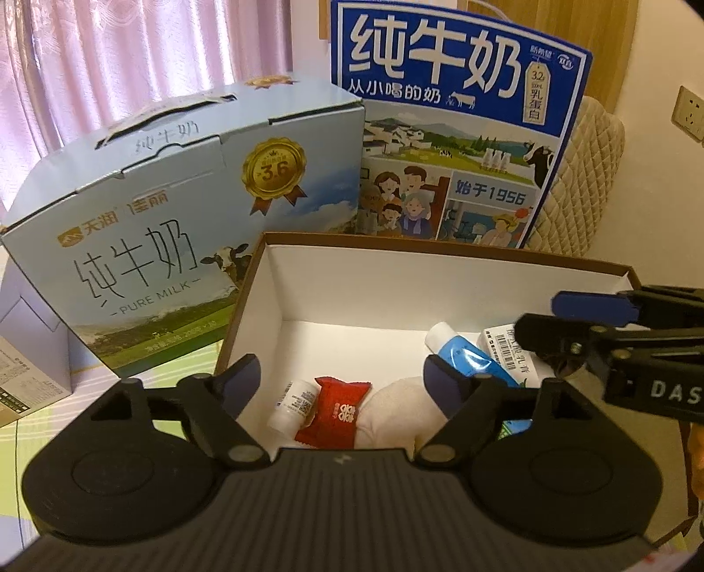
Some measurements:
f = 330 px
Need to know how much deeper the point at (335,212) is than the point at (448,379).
151 millimetres behind.
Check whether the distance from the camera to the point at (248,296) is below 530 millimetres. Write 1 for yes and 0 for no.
1
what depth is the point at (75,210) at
The camera is 148 millimetres from the point at (75,210).
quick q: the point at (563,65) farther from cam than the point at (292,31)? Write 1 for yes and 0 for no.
0
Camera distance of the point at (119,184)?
About 157 millimetres from the camera.
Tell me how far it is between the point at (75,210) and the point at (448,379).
Roughly 221 millimetres.
